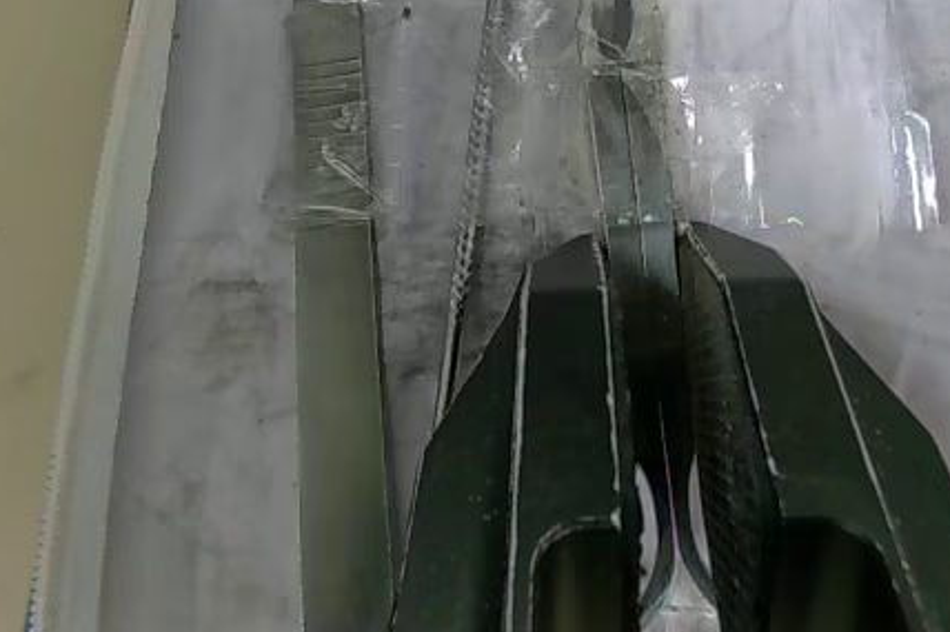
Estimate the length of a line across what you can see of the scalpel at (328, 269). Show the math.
Real size ~ 1.1 cm
Endpoints: (295, 271), (375, 268)
Size in pixels = sqrt((375 - 295)**2 + (271 - 268)**2) = 80 px
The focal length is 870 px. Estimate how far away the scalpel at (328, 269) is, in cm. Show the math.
Depth = focal length * real size / size in pixels = 870 * 1.1 / 80 = 12.0 cm
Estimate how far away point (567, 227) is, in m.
0.111
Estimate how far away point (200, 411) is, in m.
0.111
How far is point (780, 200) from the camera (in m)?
0.112
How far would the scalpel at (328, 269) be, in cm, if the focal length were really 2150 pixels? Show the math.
Depth = focal length * real size / size in pixels = 2150 * 1.1 / 80 = 29.6 cm
